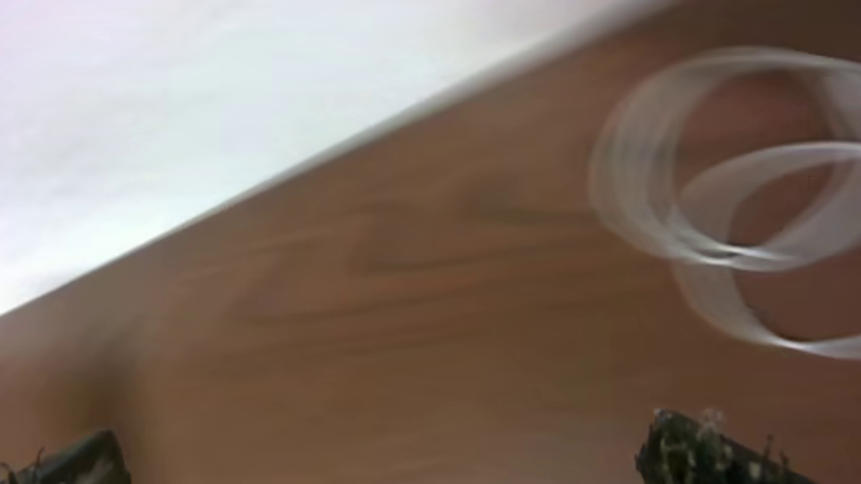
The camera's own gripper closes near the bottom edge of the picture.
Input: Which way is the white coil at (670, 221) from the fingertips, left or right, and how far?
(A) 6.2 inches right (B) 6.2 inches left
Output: A
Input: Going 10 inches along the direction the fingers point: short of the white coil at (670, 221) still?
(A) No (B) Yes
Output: A
